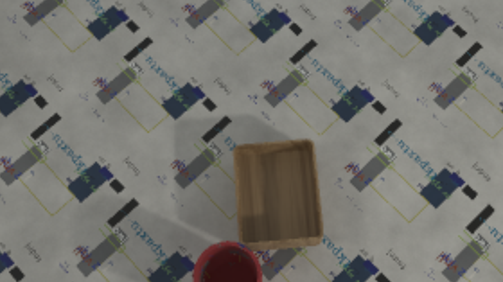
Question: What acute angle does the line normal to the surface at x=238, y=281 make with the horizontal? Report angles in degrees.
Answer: 90°

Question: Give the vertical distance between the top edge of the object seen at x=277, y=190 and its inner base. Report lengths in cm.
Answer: 3.9 centimeters

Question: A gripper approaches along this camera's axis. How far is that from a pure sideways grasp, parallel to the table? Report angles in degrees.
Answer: 73°

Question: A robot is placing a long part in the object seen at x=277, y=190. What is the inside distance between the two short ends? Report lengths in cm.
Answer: 11.6 centimeters

